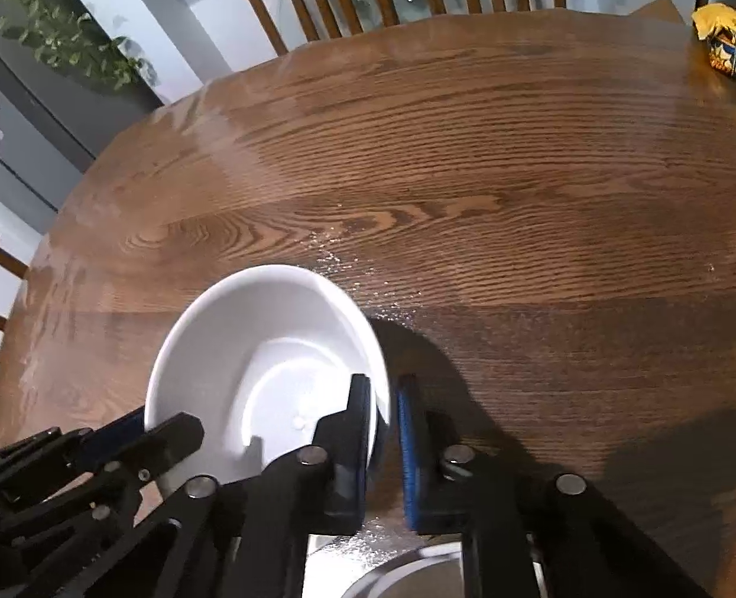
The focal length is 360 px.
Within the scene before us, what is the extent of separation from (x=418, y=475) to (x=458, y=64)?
0.295 m

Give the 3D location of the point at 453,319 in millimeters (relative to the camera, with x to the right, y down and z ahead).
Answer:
(39, 9, 164)

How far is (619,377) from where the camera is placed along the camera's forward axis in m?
0.126

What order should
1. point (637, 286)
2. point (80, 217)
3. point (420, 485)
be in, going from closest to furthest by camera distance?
point (420, 485), point (637, 286), point (80, 217)

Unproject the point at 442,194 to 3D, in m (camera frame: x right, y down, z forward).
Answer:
(0.041, -0.058, 0.195)

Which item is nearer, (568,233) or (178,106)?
(568,233)

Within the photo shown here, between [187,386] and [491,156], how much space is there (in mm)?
206

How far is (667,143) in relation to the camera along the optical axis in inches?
6.25

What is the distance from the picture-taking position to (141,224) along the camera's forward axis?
0.972 ft

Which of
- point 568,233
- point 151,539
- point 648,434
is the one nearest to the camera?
point 151,539

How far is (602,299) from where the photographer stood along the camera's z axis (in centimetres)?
14.2

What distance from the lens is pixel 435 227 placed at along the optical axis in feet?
0.615

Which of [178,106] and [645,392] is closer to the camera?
[645,392]

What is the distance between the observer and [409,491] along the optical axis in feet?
0.242

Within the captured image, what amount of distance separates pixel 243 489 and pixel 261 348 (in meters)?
0.106

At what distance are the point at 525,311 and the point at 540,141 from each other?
0.372ft

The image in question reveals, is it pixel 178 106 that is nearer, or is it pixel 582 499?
pixel 582 499

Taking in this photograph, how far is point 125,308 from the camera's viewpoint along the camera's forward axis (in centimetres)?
25.2

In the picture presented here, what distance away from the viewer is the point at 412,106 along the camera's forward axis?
0.237 metres

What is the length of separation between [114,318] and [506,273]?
295 mm

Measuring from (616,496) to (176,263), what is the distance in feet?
0.995

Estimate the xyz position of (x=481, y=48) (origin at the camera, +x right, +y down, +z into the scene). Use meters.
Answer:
(0.096, -0.217, 0.249)

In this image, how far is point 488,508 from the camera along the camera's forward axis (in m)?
0.061
